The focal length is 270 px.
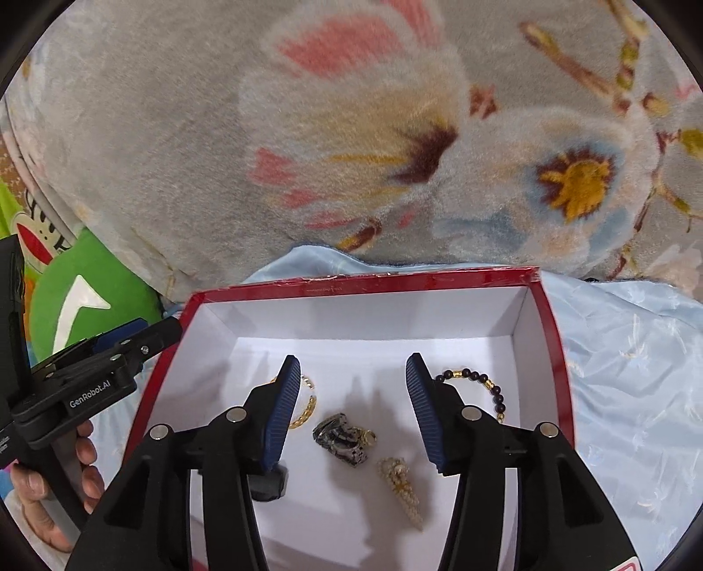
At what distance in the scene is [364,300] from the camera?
0.701 ft

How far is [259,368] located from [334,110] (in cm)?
26.2

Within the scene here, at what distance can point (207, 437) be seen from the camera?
0.063m

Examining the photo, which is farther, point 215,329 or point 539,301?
point 215,329

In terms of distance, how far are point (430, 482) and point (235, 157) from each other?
0.973ft

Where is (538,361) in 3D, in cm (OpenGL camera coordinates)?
(12.4, -4.4, -14.8)

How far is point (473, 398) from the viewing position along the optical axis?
0.197 m

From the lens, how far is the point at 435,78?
0.114m

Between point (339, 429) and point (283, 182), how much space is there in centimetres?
20.9

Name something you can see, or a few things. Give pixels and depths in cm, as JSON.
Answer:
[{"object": "pearly gold clip", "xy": [402, 488], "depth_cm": 16.5}, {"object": "dark metallic trinket", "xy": [345, 439], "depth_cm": 20.1}]

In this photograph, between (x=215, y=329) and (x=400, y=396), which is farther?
(x=215, y=329)

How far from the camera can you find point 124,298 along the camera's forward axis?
1.123ft

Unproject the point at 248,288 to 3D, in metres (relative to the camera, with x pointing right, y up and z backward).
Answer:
(-0.098, 0.007, -0.237)

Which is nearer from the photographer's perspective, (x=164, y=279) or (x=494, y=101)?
(x=494, y=101)

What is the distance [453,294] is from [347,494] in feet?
0.590

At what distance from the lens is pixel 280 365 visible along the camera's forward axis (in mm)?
278

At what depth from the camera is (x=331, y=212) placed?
22.1cm

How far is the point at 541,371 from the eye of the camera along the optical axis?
143 mm
